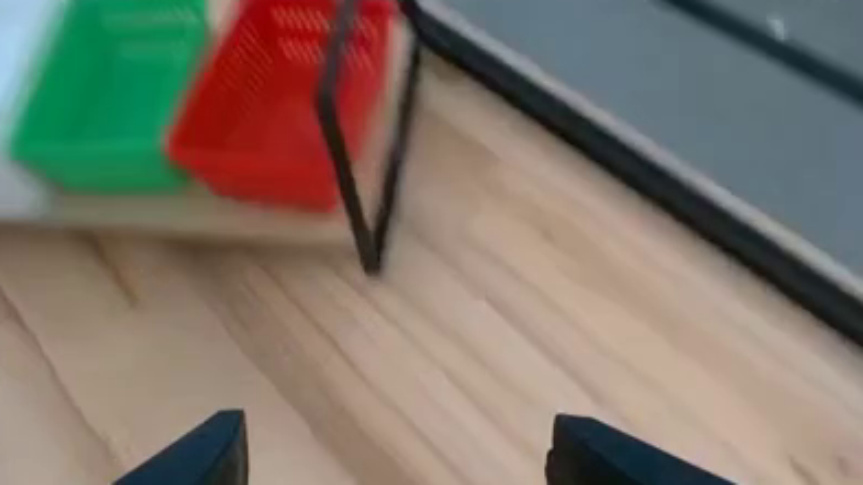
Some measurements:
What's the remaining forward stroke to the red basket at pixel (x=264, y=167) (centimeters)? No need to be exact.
~35 centimeters

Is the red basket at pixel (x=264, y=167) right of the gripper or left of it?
Left

